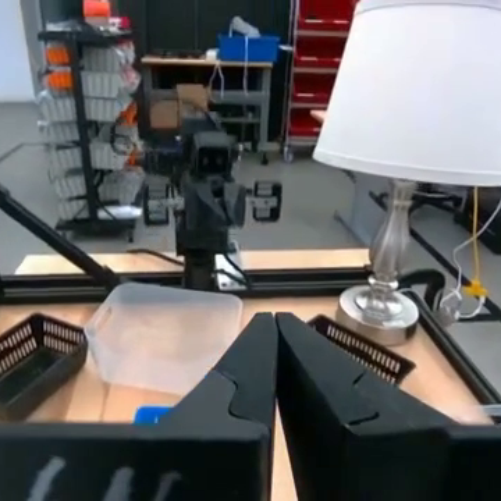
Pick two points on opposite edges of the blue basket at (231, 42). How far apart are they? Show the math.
True size ≈ 51.0 cm
Opposite edges: (219, 48), (277, 48)
Size in the image = 277 − 219 = 58 px
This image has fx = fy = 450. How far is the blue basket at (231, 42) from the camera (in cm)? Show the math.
Depth = focal length × true size / size in the image = 450 × 51.0 / 58 = 395.7 cm
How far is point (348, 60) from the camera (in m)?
0.559
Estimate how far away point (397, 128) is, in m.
0.508
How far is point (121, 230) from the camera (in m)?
2.847
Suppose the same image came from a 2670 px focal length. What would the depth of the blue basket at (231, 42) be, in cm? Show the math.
Depth = focal length × true size / size in the image = 2670 × 51.0 / 58 = 2347.8 cm
